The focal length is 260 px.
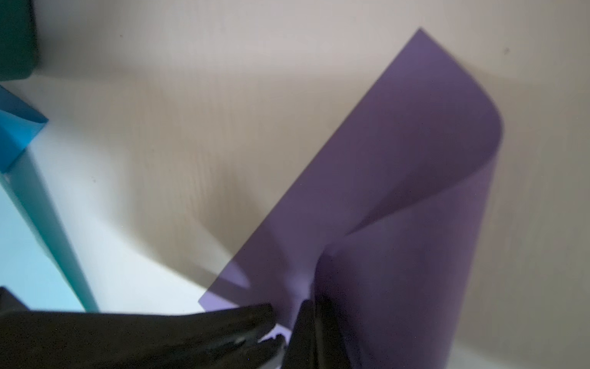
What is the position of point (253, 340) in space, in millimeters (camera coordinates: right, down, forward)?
(-15, 53, 99)

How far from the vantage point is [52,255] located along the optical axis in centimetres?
18.9

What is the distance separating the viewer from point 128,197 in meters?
0.13

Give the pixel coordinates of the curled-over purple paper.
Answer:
(398,182)

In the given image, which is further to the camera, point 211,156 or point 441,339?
point 211,156

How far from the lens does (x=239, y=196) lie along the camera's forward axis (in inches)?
3.83

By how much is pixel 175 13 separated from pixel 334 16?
0.179 ft

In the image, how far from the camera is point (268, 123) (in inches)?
3.21

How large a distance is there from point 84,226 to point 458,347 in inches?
7.43

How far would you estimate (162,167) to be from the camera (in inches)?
4.36

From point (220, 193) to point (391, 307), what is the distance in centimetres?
7.0

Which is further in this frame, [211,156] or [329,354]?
[211,156]

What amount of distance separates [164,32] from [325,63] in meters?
0.06

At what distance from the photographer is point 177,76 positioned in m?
0.09

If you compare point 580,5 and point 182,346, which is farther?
point 182,346

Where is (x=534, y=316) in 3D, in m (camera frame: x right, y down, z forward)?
(0.061, 0.031, 0.064)

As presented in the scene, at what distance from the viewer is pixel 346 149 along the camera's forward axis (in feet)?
0.23

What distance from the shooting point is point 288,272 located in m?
0.10
